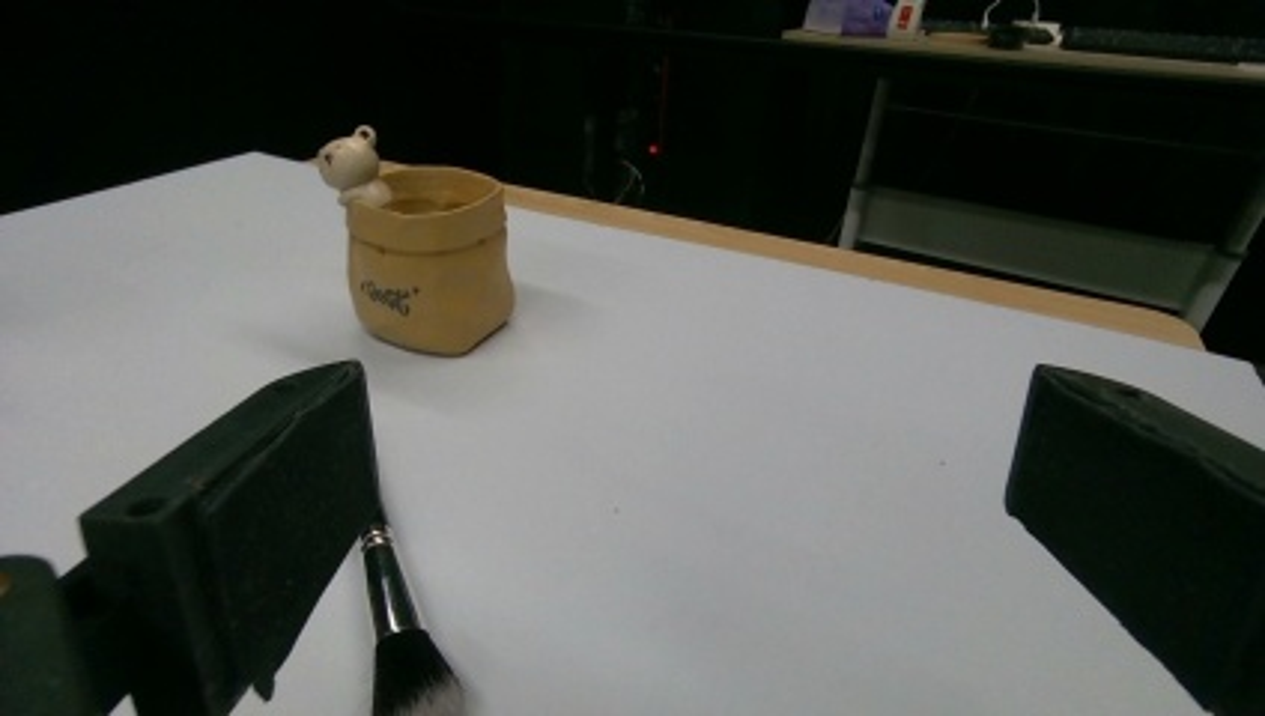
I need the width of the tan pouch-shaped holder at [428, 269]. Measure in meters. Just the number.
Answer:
0.076
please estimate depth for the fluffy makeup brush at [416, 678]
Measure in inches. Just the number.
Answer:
6.5
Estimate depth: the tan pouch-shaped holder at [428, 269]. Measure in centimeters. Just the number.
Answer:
30.3
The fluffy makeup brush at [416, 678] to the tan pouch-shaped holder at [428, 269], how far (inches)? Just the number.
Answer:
7.4
